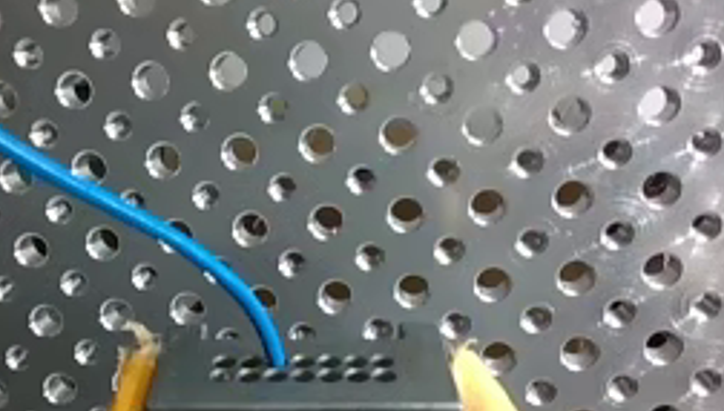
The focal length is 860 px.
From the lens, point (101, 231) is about 22.5 centimeters away.
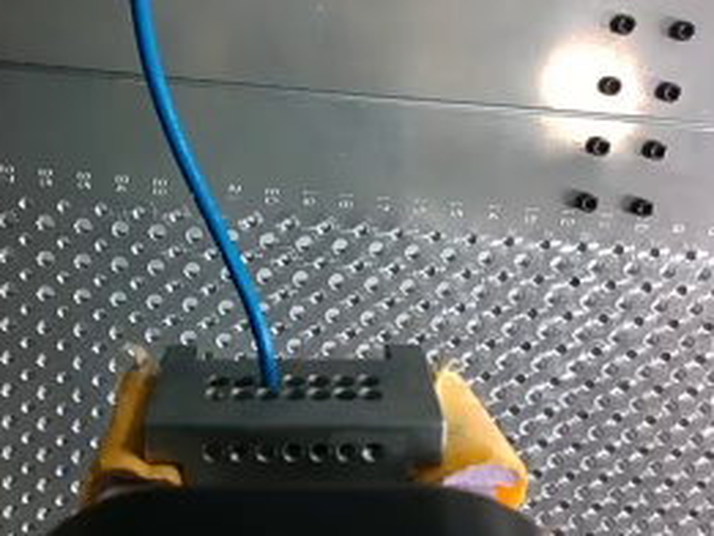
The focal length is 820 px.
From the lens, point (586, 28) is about 42.9 centimeters away.
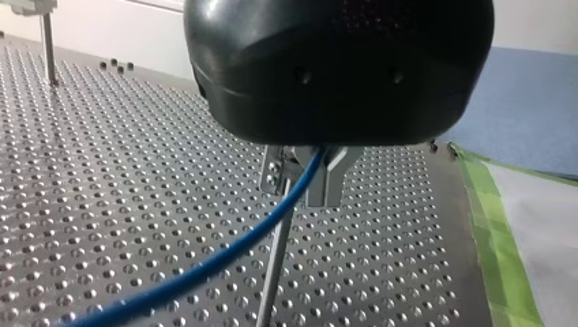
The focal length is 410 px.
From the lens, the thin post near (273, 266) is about 23.2 centimeters away.
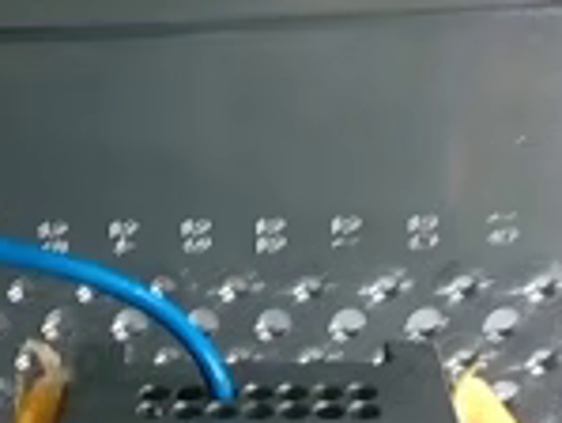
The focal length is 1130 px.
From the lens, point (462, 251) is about 29.4 centimeters away.
